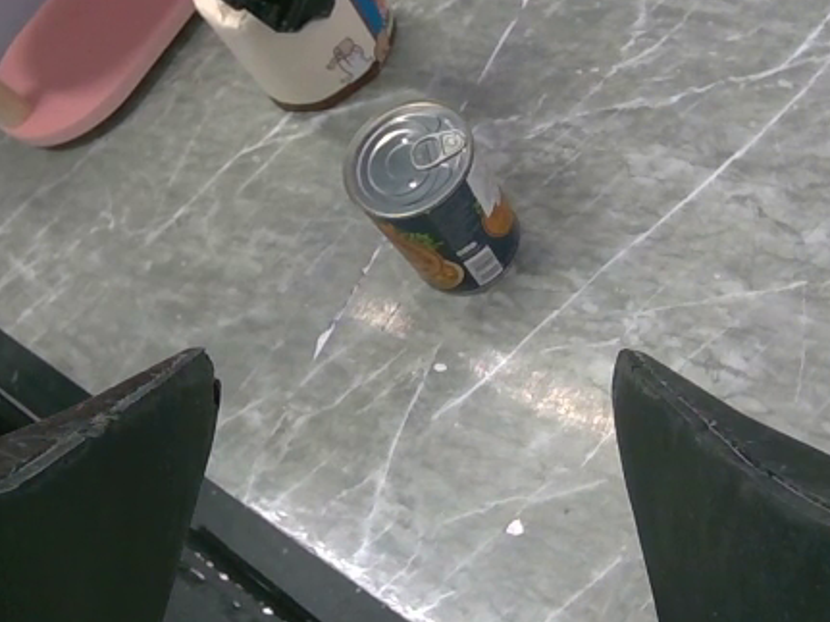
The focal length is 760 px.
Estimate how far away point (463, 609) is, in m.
0.407
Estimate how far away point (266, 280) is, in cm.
54.6
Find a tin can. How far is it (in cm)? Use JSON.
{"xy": [416, 174], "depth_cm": 40.3}
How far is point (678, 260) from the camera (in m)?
0.445
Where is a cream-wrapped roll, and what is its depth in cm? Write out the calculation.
Location: (311, 68)
Endpoints: (236, 54), (385, 3)
Size in the image = sqrt((385 - 236)^2 + (54 - 3)^2) = 157 px
Real size ≈ 11.8 cm
Depth = focal length * real size / size in the image = 760 * 11.8 / 157 = 57.1 cm
